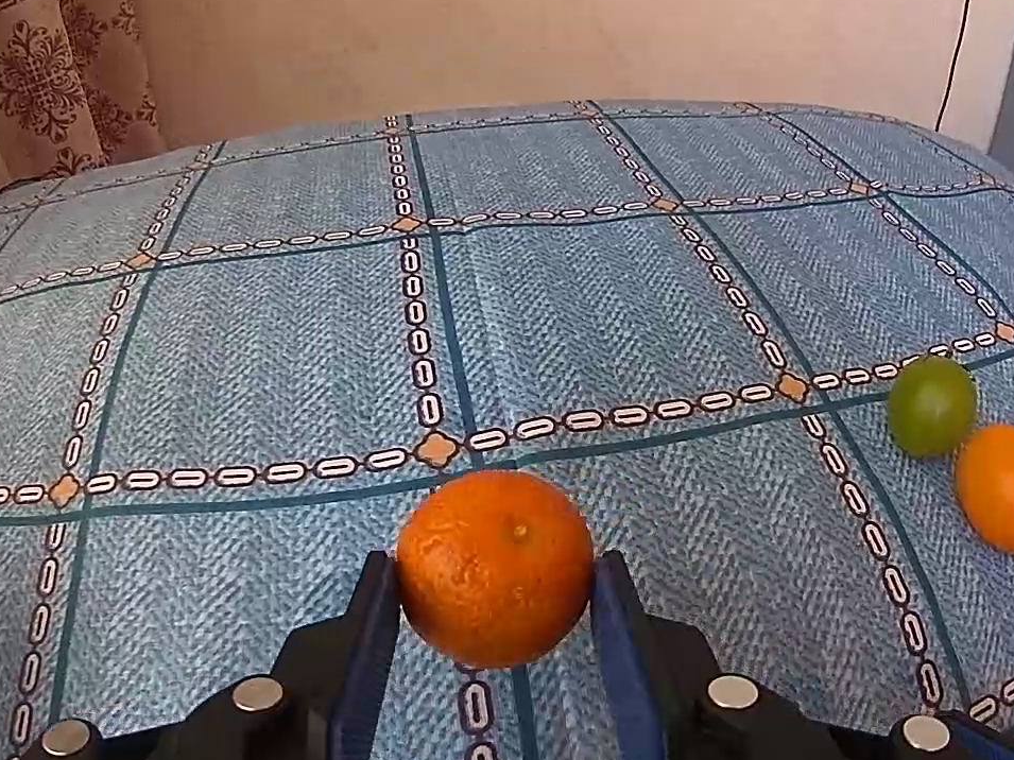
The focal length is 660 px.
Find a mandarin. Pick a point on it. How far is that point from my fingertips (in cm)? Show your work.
Where the fingertips would meet: at (488, 579), depth: about 13.1 cm
Mandarin: at (494, 557), depth: about 11.4 cm
Ahead = object depth - fingertip depth = 11.4 - 13.1 = -1.7 cm
Right of the fingertips: about 0.1 cm
Down from the fingertips: about -0.8 cm
Straight-line distance = sqrt(ahead^2 + right^2 + down^2) = sqrt((-1.7)^2 + 0.1^2 + (-0.8)^2) = 1.9 cm
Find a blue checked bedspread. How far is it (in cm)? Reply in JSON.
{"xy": [134, 414], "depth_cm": 20.5}
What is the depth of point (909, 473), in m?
0.189
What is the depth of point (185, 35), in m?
0.801
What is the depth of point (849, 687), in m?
0.143
